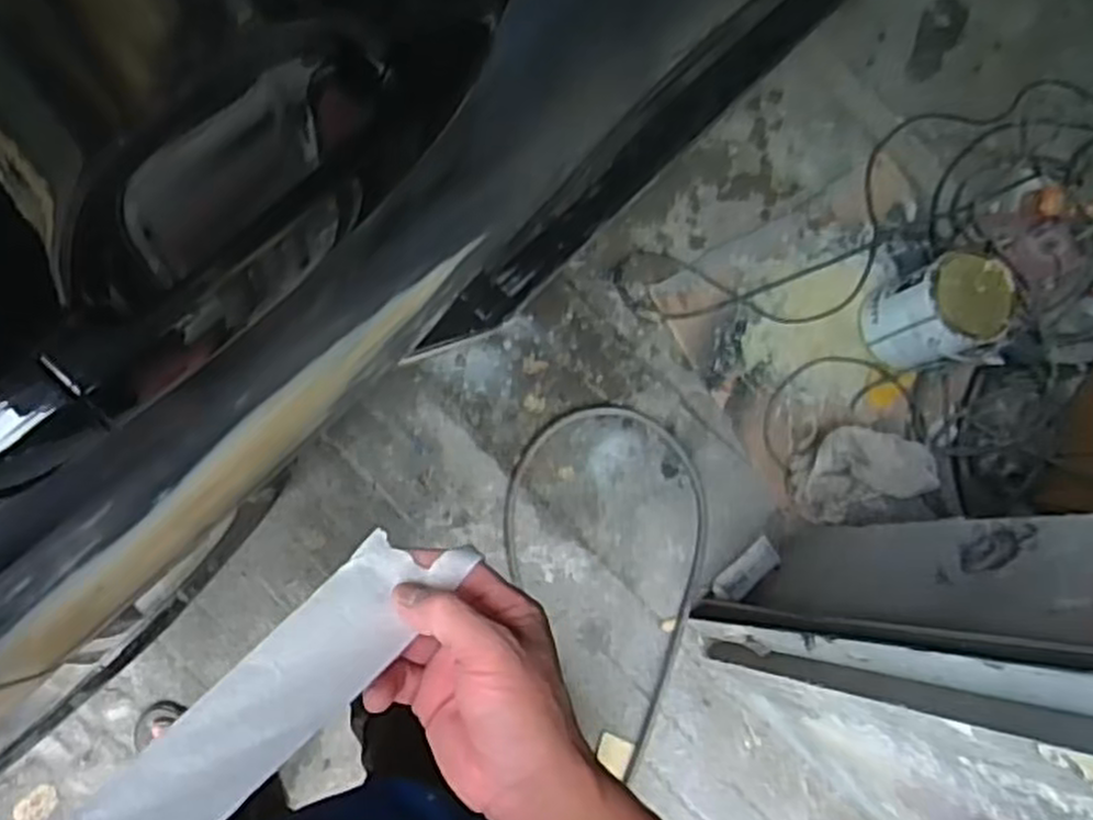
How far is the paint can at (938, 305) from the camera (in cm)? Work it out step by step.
Edge pixels: (863, 342), (1015, 281)
Physical size ≈ 26.6 cm
Size in the image = √((1015 - 863)² + (342 - 281)²) = 164 px
Focal length ≈ 830 px
Depth = focal length · physical size / size in the image = 830 · 26.6 / 164 = 134.6 cm
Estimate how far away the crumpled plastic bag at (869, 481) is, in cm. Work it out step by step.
Edge pixels: (795, 476), (941, 476)
Physical size ≈ 23.8 cm
Size in the image = 941 - 795 = 146 px
Depth = focal length · physical size / size in the image = 830 · 23.8 / 146 = 135.3 cm
